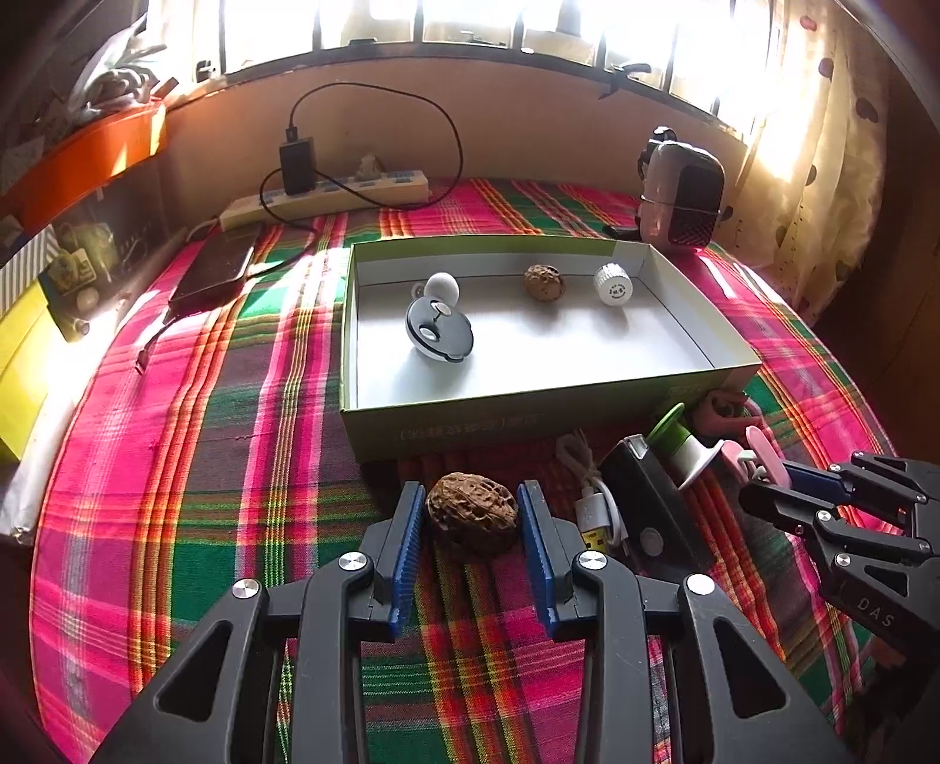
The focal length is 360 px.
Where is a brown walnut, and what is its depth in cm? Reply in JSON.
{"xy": [474, 515], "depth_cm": 10.2}
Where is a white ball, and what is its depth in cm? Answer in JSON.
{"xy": [442, 287], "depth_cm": 20.9}
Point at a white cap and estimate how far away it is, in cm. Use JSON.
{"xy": [611, 282], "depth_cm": 23.4}
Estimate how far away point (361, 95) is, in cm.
34.2
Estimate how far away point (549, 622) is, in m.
0.066
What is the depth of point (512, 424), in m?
0.152
